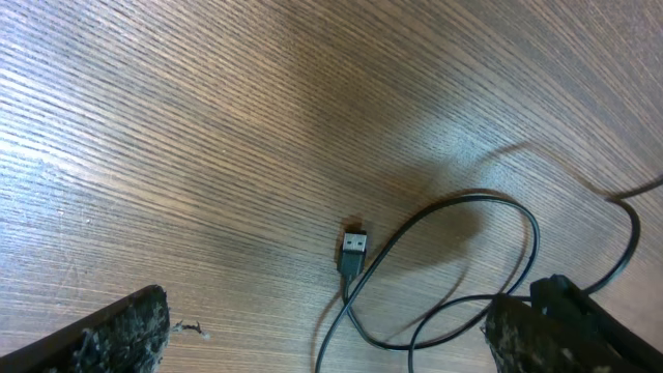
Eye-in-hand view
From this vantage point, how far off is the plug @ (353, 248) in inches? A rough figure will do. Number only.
8
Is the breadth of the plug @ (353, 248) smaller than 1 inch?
Yes
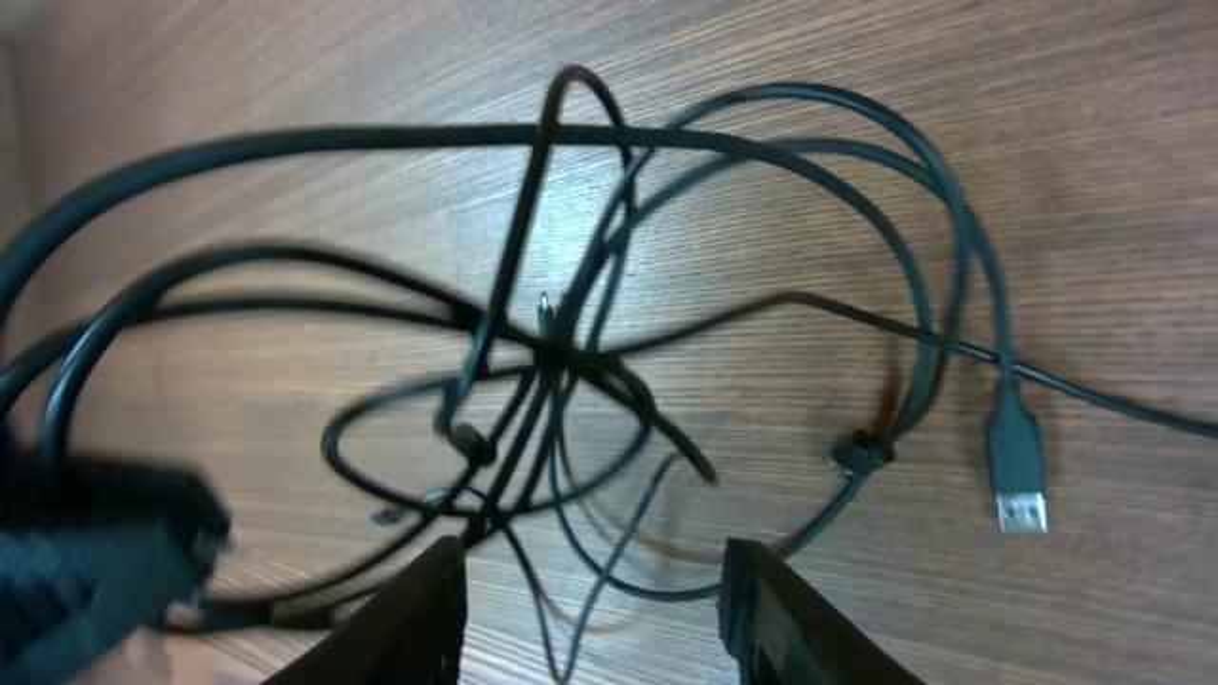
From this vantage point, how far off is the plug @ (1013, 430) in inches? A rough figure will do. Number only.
7
